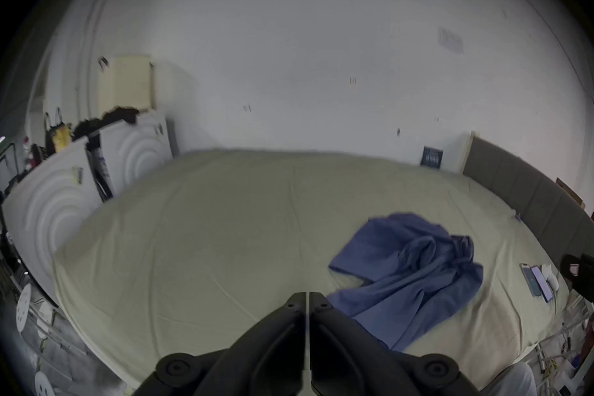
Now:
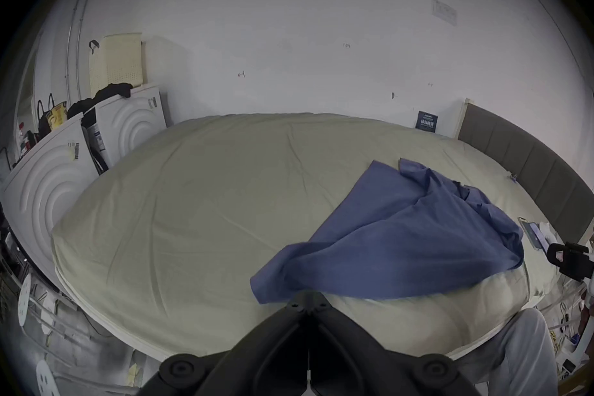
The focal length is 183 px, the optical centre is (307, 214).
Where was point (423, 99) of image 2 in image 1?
[429, 133]
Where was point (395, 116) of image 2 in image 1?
[400, 153]
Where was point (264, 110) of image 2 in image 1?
[268, 145]
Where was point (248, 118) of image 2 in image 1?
[252, 156]
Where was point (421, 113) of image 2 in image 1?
[426, 149]
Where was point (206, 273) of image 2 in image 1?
[204, 347]
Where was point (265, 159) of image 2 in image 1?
[264, 216]
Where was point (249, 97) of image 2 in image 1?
[254, 131]
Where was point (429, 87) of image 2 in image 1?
[435, 121]
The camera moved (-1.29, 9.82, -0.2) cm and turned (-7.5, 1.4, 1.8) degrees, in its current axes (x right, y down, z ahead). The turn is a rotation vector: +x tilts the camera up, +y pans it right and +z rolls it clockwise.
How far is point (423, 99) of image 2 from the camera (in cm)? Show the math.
In image 1: (429, 133)
Lens distortion: too large to triangulate
Depth by eye ≈ 94.4 cm
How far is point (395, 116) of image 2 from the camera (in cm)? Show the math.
In image 1: (400, 153)
Lens distortion: too large to triangulate
Depth by eye ≈ 106.1 cm
